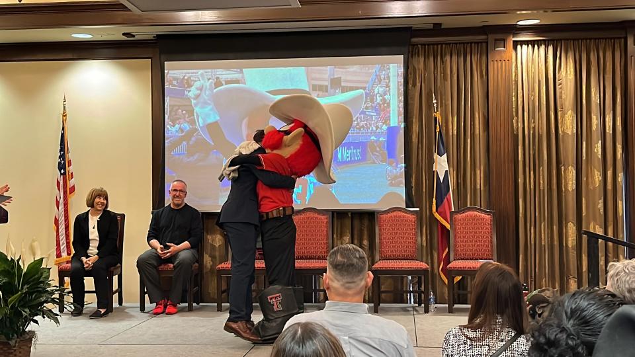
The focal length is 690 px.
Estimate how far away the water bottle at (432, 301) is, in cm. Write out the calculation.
Edge pixels: (431, 290), (433, 312)
Physical span ~ 20.7 cm
Span in pixels = sqrt((433 - 431)**2 + (312 - 290)**2) = 22 px
Depth = focal length * physical span / span in pixels = 690 * 20.7 / 22 = 649.2 cm
